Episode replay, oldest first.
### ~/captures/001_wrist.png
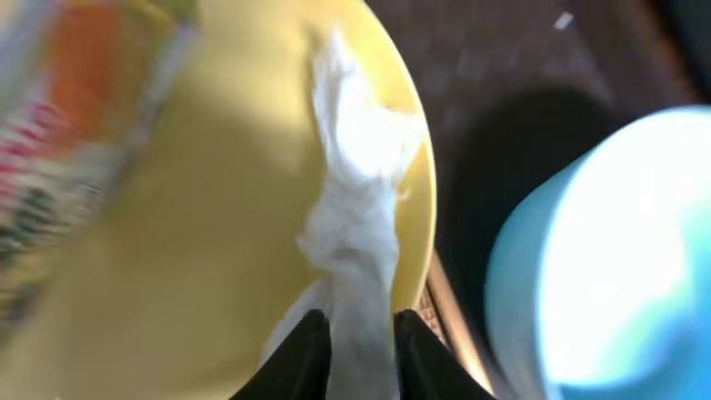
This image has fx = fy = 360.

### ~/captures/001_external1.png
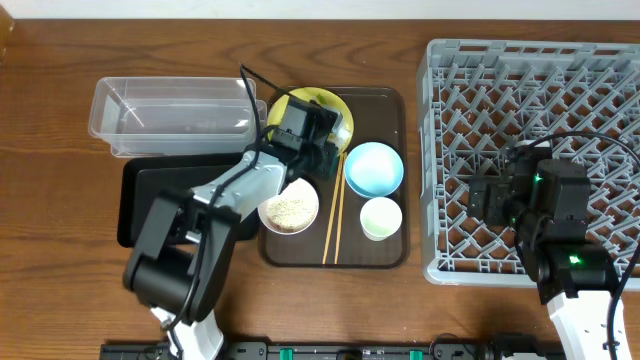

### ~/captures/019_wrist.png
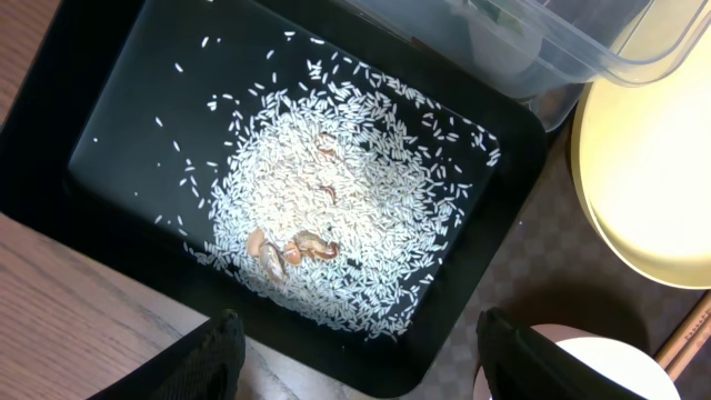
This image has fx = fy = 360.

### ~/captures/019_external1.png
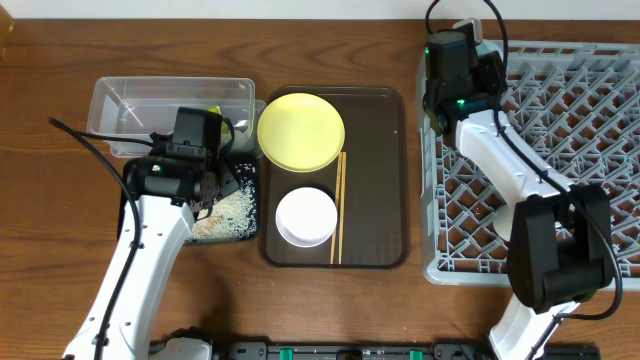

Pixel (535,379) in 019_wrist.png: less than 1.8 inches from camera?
No.
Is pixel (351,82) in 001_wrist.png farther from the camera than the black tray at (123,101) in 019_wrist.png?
No.
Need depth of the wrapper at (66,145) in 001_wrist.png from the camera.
Around 4.0 inches.
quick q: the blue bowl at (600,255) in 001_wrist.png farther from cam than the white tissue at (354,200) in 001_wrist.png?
Yes.
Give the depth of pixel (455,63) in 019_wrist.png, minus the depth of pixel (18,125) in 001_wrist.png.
4.9 inches.
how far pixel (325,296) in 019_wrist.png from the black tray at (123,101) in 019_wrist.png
Around 7.2 inches.
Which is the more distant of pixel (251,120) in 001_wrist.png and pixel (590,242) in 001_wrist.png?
Pixel (590,242) in 001_wrist.png.
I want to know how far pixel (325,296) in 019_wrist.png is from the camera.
Around 9.6 inches.
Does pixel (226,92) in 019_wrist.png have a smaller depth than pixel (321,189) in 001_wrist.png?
No.
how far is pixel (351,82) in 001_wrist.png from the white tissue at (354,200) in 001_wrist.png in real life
Around 1.5 inches.
